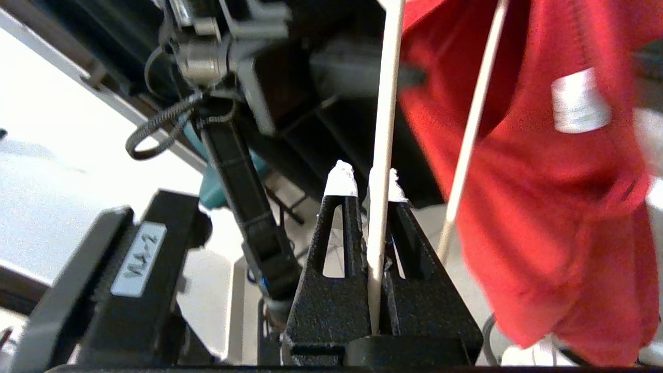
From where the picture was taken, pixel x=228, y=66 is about 278 millimeters away.
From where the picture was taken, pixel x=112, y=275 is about 140 millimeters away.
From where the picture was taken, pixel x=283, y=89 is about 233 millimeters away.
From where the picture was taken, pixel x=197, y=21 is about 276 millimeters away.
